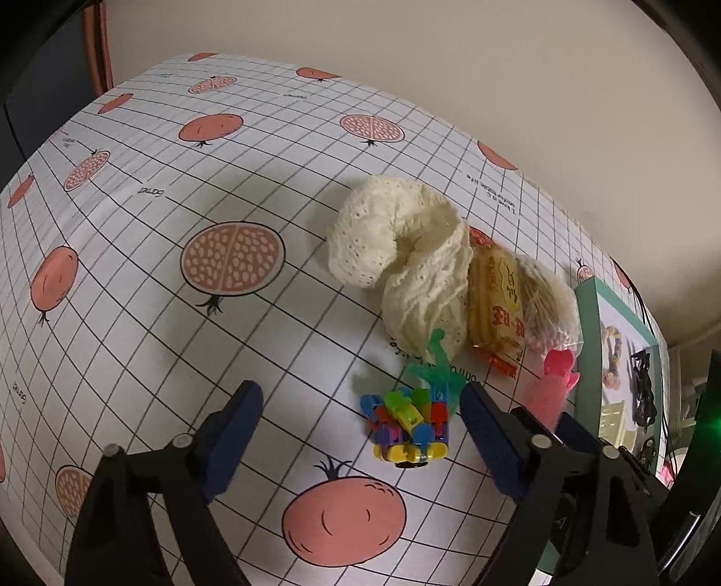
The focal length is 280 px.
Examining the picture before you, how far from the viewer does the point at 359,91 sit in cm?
29.4

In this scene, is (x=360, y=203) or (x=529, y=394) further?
(x=529, y=394)

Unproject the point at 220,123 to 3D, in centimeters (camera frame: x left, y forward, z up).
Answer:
(14.9, 21.9, 20.0)

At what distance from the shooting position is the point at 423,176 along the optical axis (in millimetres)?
241

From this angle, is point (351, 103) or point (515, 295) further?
point (351, 103)

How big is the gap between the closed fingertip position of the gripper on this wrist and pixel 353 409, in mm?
28

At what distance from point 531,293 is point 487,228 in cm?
8.2

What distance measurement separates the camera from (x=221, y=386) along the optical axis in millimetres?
136

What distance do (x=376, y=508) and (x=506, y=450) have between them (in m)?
0.097

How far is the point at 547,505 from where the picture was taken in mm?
42

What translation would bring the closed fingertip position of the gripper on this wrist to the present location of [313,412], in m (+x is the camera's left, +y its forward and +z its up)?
(0.025, 0.013, -0.021)

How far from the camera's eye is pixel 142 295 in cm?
14.1

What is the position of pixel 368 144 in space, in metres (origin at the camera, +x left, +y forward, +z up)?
(-0.010, 0.245, 0.168)

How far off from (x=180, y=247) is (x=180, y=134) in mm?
163

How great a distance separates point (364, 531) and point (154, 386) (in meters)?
0.147

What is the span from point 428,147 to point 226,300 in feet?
0.866

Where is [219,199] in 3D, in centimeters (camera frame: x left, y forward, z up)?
(10.8, 18.2, 8.5)

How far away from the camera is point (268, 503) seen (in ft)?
0.384

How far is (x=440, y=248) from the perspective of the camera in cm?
13.1

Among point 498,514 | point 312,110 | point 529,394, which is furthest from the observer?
point 312,110

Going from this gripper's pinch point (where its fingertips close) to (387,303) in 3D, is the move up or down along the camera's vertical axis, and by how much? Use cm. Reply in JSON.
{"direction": "up", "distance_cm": 3.8}

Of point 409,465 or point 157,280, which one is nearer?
point 409,465

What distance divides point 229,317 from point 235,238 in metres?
0.058

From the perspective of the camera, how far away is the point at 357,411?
5.85 inches

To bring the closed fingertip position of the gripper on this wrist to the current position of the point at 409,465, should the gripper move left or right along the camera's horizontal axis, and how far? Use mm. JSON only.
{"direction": "right", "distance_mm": 25}

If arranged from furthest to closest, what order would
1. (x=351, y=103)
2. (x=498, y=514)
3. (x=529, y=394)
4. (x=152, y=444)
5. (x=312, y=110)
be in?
(x=351, y=103) > (x=312, y=110) > (x=529, y=394) > (x=498, y=514) > (x=152, y=444)

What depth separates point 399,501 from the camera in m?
0.132
